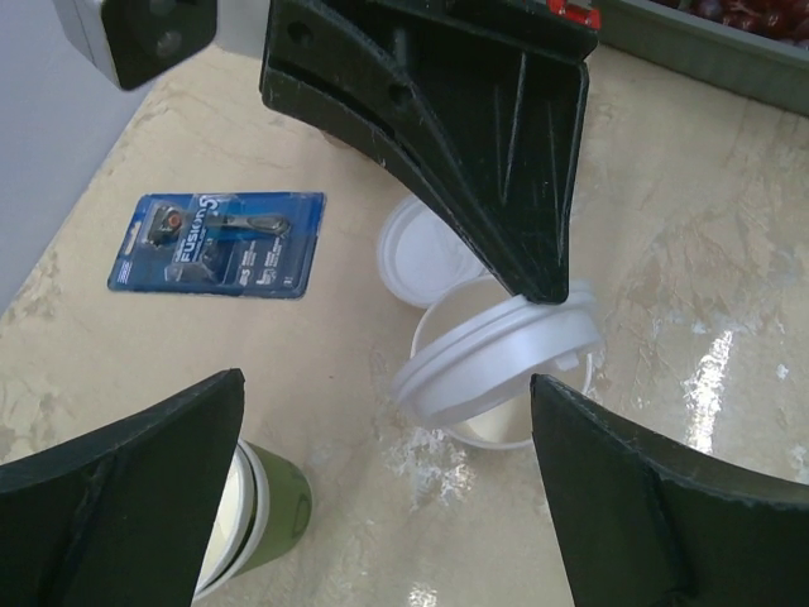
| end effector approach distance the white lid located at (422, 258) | 20 centimeters |
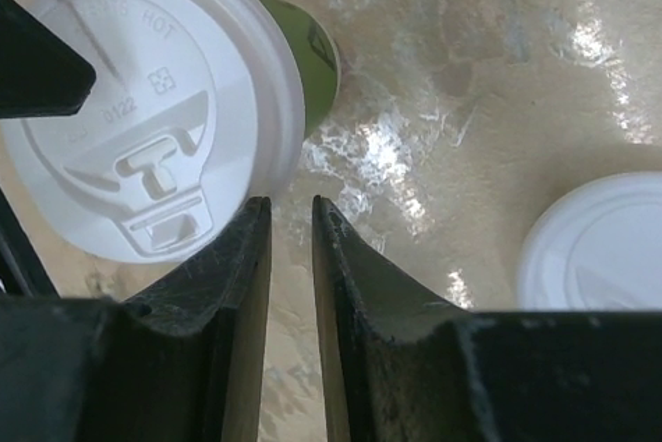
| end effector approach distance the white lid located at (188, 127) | 1 centimeter |
